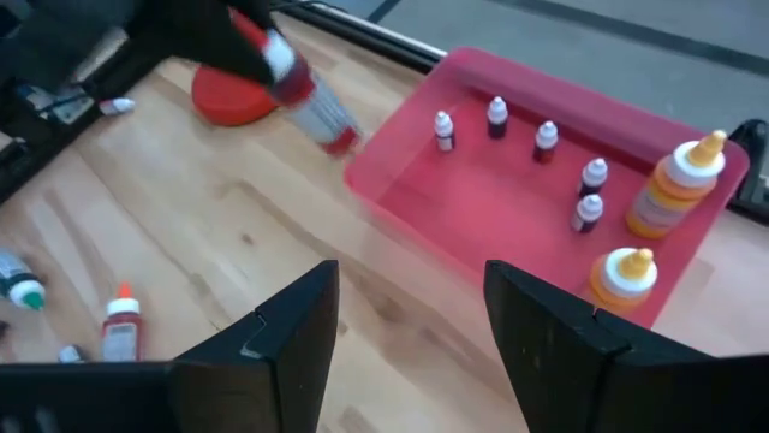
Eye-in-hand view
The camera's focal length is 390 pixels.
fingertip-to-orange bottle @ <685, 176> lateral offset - Right: 184 millimeters
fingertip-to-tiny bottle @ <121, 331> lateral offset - Left: 262 millimeters
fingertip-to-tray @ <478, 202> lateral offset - Right: 81 millimeters
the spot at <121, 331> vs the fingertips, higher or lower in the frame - Lower
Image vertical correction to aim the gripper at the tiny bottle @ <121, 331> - Down
